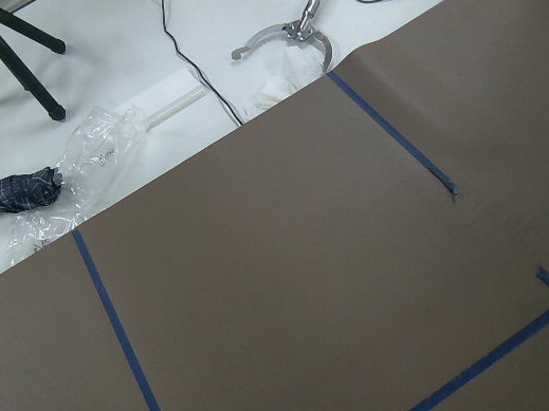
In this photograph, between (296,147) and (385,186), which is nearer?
(385,186)

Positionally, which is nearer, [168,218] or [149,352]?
[149,352]

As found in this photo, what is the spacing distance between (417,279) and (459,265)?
4.6 centimetres

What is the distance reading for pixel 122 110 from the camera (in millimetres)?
860

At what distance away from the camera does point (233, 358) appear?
0.510 m

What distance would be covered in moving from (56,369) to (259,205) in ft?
0.974

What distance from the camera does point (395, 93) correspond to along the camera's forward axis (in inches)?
25.64

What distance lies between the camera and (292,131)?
64.6 cm

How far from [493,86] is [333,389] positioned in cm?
42.3

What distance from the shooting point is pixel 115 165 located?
76.0cm

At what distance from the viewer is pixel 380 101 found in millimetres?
648

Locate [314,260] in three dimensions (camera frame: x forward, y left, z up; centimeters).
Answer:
(55.2, -4.5, -6.2)

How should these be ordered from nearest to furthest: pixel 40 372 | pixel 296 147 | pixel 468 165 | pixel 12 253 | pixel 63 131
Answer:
pixel 40 372
pixel 468 165
pixel 296 147
pixel 12 253
pixel 63 131

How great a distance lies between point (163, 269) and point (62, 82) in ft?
1.762

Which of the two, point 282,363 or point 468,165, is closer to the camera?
point 282,363

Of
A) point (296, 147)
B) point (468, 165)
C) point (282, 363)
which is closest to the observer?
point (282, 363)

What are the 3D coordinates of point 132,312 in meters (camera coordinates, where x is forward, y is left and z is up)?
(0.553, 0.162, -0.122)

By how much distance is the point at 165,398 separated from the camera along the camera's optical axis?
50.0 centimetres

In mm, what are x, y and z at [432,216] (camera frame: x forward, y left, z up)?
(558, -175, -12)

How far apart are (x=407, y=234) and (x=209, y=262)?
0.226 meters

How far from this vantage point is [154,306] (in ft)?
1.810

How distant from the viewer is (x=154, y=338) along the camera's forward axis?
0.533 metres

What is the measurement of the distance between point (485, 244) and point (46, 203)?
616 mm
